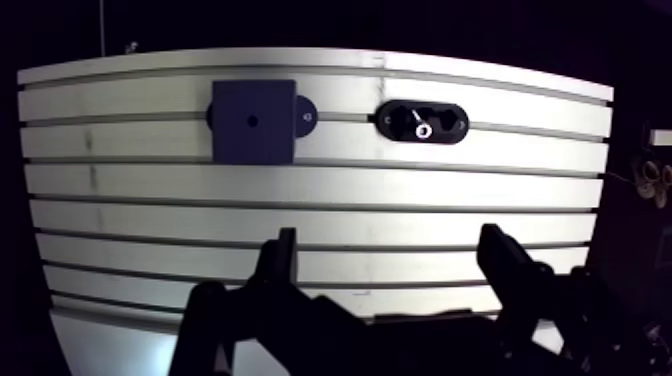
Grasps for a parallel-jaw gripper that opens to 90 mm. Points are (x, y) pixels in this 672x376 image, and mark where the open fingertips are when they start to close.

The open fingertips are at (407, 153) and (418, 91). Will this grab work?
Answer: Yes

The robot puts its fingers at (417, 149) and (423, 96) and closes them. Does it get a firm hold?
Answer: Yes

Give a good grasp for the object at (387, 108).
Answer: [[419, 155], [422, 90]]

